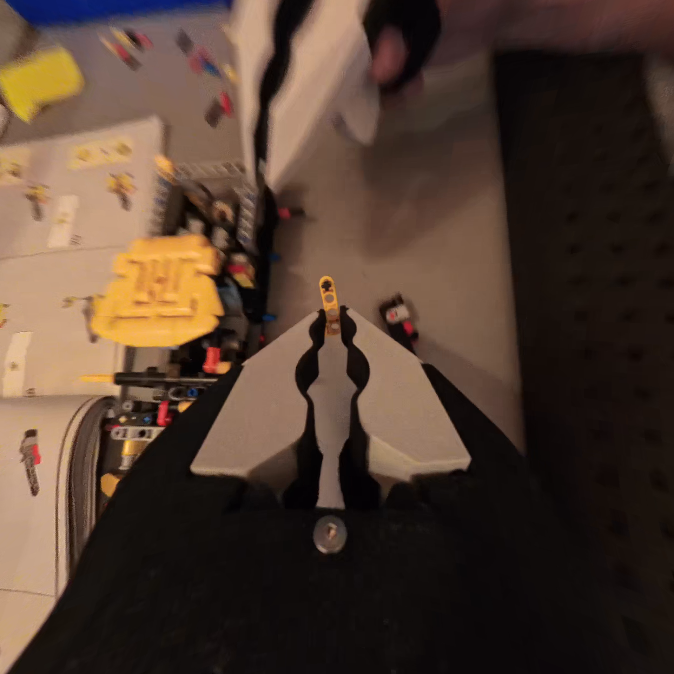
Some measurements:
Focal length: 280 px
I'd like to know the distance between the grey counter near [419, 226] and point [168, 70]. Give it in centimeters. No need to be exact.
It comes to 31 centimeters.
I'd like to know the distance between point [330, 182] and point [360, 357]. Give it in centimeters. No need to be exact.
It comes to 19 centimeters.
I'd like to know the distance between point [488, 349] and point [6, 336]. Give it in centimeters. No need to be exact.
It comes to 36 centimeters.
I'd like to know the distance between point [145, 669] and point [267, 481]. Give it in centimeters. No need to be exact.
It comes to 3 centimeters.
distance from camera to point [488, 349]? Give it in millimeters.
Estimated at 185 millimeters.
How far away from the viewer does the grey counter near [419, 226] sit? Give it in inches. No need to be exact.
Somewhere near 8 inches.
